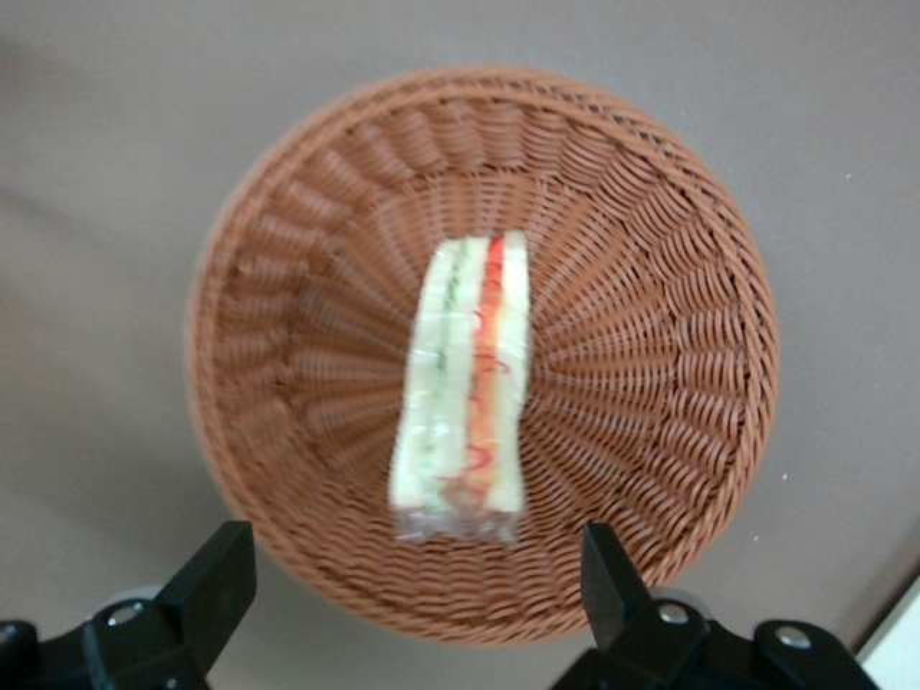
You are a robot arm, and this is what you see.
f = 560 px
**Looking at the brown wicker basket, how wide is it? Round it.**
Approximately 28 cm

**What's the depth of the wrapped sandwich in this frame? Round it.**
Approximately 22 cm

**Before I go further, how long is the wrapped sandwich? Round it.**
Approximately 13 cm

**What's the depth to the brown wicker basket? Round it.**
Approximately 31 cm

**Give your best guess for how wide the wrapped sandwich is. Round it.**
Approximately 5 cm

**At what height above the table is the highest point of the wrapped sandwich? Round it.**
Approximately 12 cm

